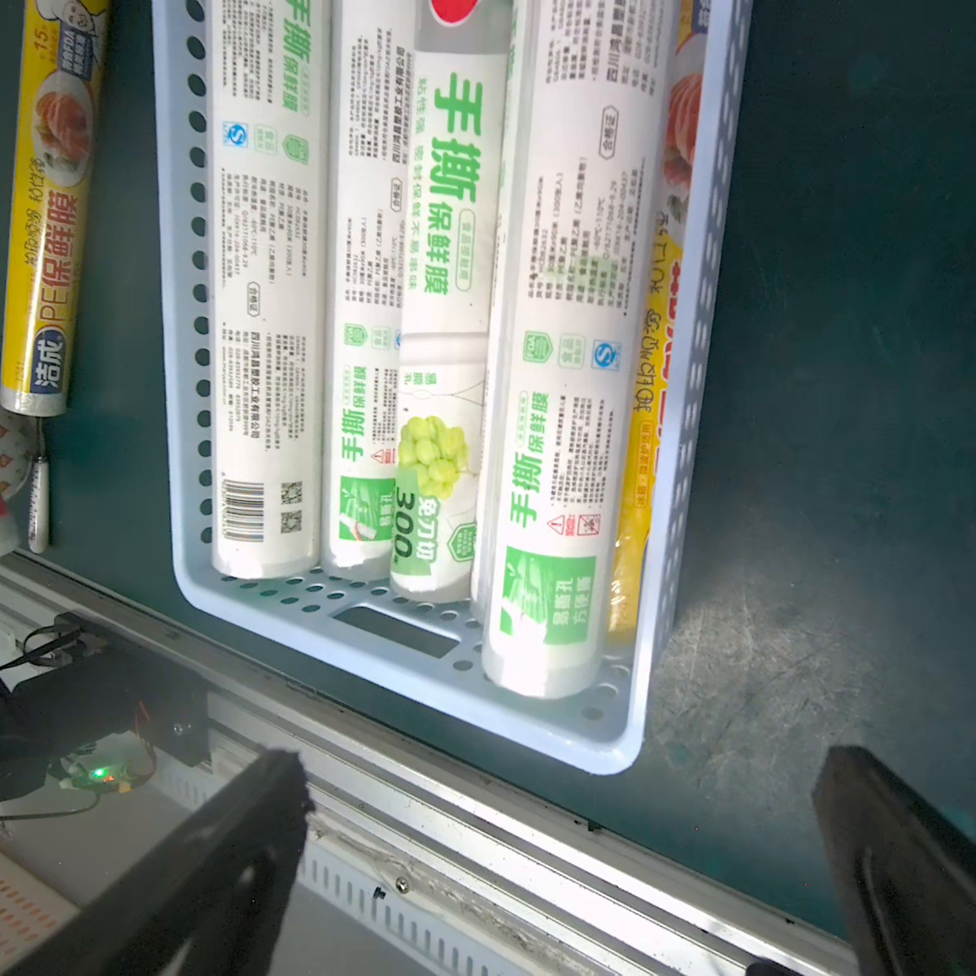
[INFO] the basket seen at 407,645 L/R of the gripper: left
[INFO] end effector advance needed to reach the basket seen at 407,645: 13 centimetres
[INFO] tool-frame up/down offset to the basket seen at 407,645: 9 centimetres down
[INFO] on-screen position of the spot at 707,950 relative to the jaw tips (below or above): below
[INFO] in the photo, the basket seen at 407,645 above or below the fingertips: above
